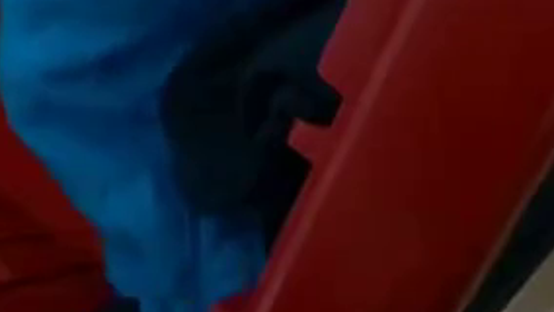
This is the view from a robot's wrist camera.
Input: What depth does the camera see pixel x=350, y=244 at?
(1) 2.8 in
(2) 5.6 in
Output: (1) 2.8 in
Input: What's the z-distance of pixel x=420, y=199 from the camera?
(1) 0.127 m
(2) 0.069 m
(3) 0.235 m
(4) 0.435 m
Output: (2) 0.069 m
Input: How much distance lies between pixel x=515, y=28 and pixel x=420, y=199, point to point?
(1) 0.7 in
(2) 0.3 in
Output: (1) 0.7 in
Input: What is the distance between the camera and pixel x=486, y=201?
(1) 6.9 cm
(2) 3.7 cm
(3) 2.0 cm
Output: (1) 6.9 cm
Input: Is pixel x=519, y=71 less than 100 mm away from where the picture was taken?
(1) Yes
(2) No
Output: (1) Yes
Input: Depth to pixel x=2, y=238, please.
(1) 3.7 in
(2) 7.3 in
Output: (2) 7.3 in
